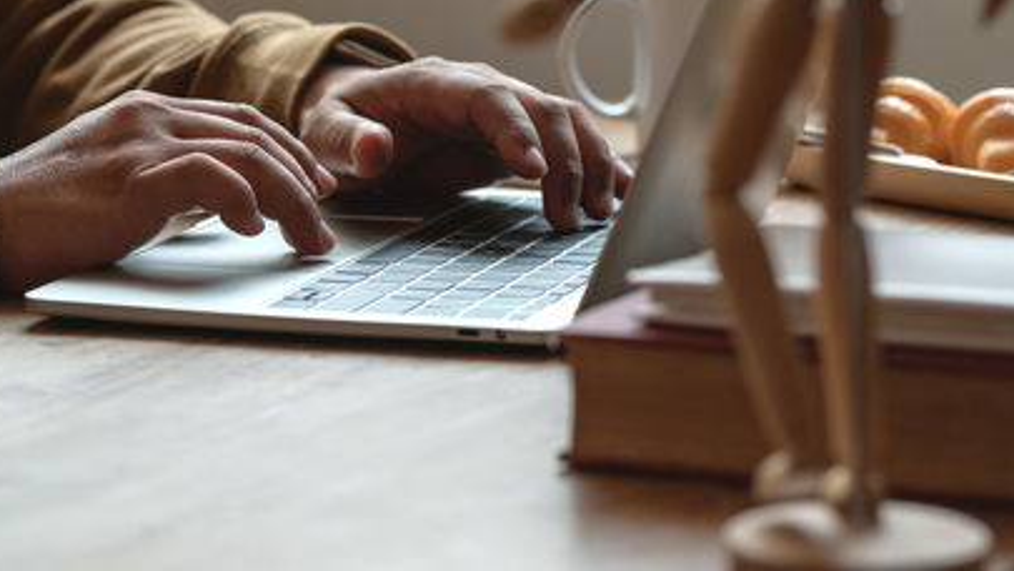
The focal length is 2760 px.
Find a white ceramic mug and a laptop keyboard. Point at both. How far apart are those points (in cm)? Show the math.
White ceramic mug: pixel (652, 28), depth ≈ 144.5 cm
Laptop keyboard: pixel (461, 269), depth ≈ 117.3 cm
Offset across the image ≈ 16.5 cm
Depth offset = 144.5 - 117.3 = 27.2 cm
Straight-line distance = sqrt(offset across the image^2 + depth offset^2) = sqrt(16.5^2 + 27.2^2) = 31.8 cm
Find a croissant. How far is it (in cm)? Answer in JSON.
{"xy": [1000, 128], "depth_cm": 139.5}
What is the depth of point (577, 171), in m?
1.294
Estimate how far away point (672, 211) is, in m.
1.001
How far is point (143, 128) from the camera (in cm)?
122.1
